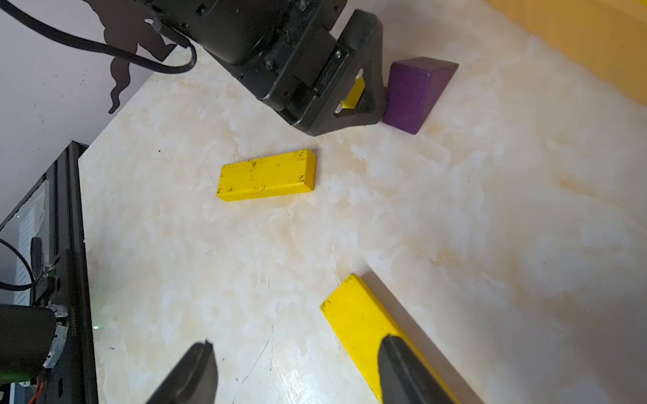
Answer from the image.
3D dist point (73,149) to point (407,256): 22 inches
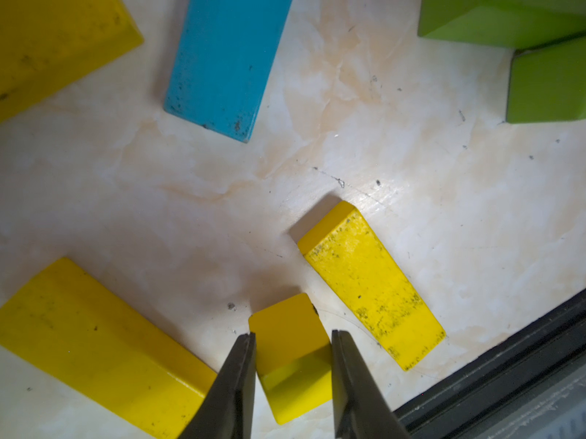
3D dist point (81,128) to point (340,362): 5 inches
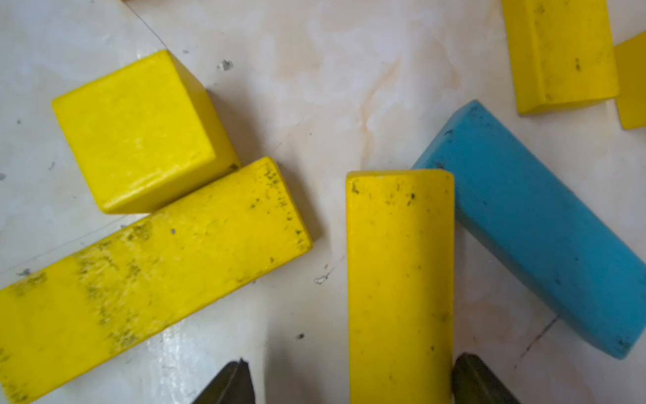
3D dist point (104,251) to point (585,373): 7 inches
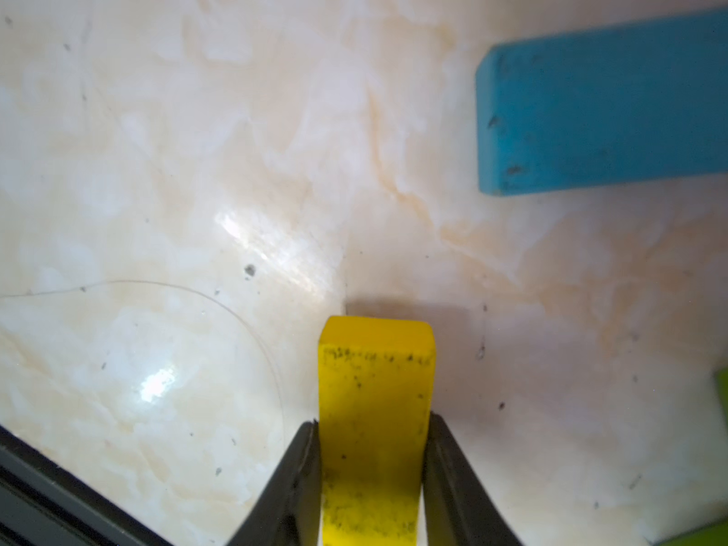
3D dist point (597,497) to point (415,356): 3 inches
